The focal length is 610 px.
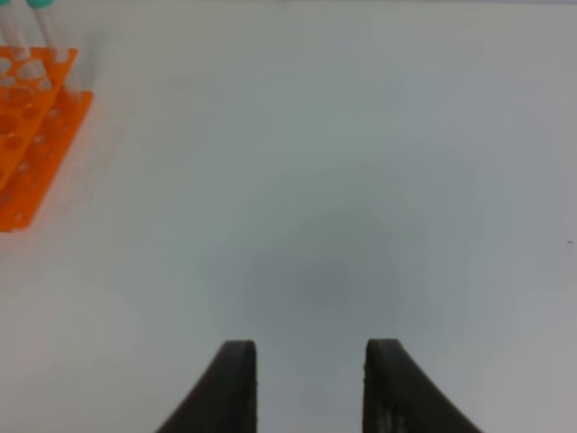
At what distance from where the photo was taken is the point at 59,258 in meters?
0.428

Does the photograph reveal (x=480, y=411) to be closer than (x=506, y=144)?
Yes

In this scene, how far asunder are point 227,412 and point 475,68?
1.708 ft

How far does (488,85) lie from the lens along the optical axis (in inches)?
21.15

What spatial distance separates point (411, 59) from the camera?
565 millimetres

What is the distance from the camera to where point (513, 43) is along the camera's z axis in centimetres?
57.6

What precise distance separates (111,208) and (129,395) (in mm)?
152

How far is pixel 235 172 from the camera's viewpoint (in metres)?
0.478

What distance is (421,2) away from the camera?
0.629m

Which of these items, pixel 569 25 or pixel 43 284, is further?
pixel 569 25

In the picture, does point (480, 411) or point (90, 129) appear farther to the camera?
point (90, 129)

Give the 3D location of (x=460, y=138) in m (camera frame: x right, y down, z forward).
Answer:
(0.137, -0.062, 0.495)

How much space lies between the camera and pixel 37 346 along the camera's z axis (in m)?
0.383

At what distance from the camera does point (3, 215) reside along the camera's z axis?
438 millimetres

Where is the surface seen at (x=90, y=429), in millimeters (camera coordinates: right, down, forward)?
(-112, 120, 347)

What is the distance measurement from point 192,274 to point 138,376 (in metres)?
0.078

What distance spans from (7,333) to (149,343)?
0.299 feet

